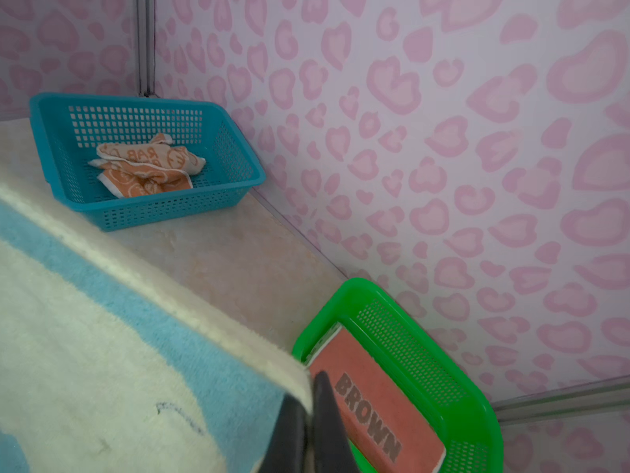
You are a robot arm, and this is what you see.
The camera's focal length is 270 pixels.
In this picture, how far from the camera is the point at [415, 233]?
The z-distance from the camera to the point at [415, 233] is 54.4 cm.

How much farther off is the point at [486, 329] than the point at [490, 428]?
Depth-wise, the point at [486, 329] exceeds the point at [490, 428] by 7.3 cm.

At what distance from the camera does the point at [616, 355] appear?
In this image, the depth of the point at [616, 355] is roughly 45.5 cm.

